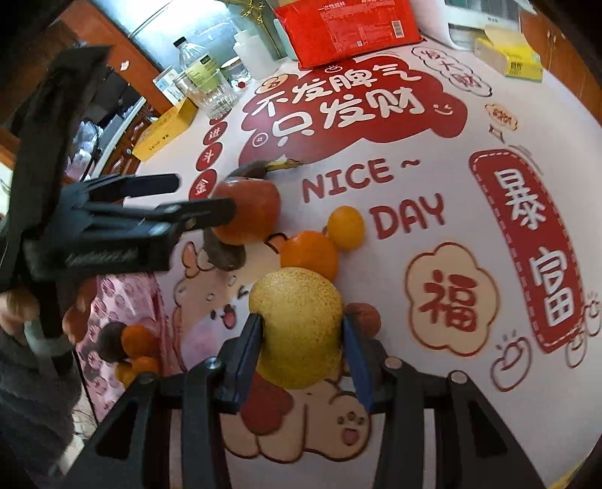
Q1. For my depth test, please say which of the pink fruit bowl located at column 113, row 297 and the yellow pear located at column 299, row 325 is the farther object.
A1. pink fruit bowl

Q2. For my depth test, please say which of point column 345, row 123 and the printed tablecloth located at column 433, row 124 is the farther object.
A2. point column 345, row 123

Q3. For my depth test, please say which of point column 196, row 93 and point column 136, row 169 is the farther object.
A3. point column 136, row 169

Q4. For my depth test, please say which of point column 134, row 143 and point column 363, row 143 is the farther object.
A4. point column 134, row 143

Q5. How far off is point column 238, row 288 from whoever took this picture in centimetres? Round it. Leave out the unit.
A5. 22

